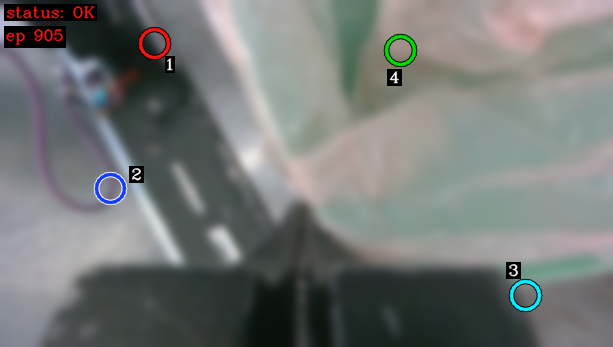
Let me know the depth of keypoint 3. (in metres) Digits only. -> 0.334
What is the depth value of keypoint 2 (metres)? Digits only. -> 0.394
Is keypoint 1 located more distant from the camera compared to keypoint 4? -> yes
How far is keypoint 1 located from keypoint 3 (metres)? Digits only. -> 0.522
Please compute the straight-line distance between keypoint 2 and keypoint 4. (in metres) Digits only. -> 0.373
